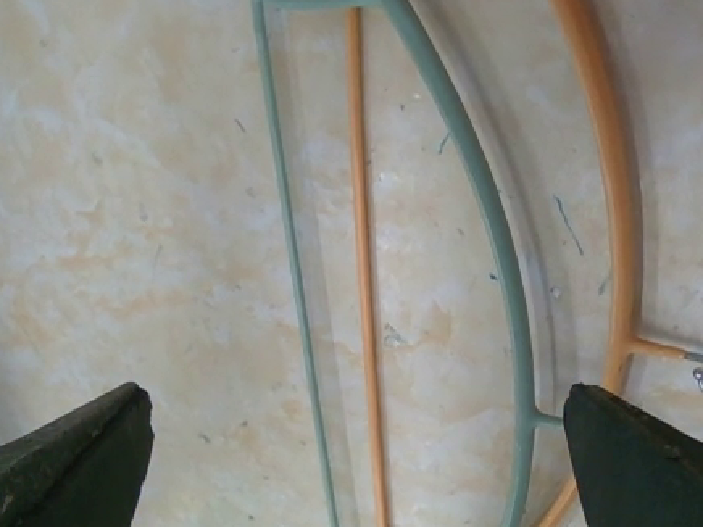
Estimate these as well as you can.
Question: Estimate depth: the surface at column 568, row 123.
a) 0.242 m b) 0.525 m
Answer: a

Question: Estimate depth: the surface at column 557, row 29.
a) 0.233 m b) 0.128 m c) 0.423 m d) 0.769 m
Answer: a

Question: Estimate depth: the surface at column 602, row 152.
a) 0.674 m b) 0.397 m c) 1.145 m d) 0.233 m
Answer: d

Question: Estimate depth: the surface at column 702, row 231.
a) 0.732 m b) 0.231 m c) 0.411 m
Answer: b

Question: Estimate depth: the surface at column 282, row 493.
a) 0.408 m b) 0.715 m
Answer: a

